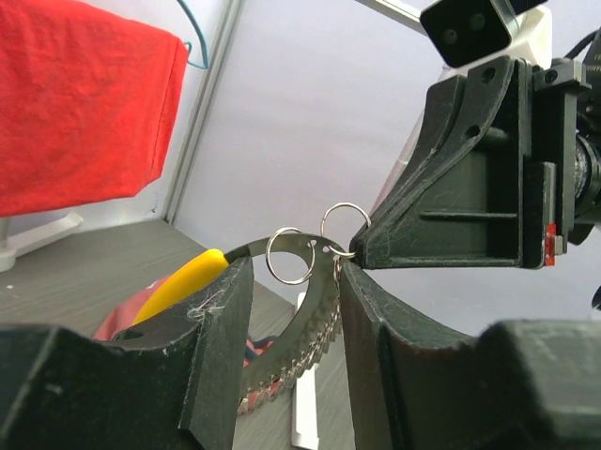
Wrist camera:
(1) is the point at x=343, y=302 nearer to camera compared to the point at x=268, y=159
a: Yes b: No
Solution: a
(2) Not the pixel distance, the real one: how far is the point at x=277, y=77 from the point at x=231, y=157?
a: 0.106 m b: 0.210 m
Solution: b
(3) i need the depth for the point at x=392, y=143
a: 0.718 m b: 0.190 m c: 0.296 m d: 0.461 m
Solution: a
